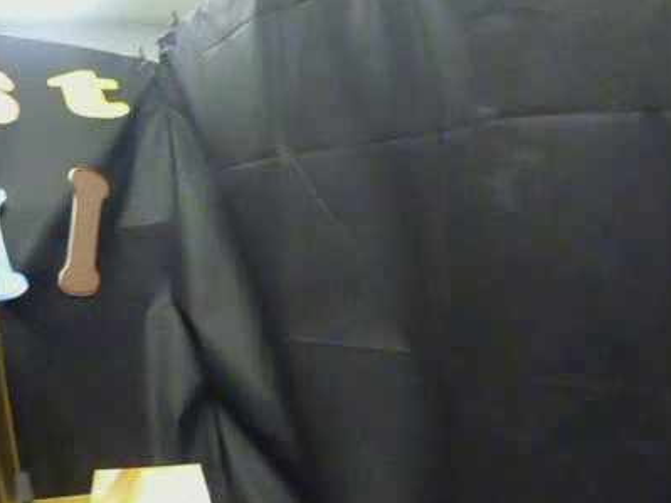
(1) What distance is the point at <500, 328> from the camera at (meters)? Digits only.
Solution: 0.707
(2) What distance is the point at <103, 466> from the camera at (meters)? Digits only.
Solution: 0.971
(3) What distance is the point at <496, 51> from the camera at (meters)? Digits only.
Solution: 0.701
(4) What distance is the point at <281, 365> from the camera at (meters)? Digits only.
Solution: 1.053
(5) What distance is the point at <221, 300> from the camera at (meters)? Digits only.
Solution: 1.227
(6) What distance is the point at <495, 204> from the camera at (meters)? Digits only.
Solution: 0.720
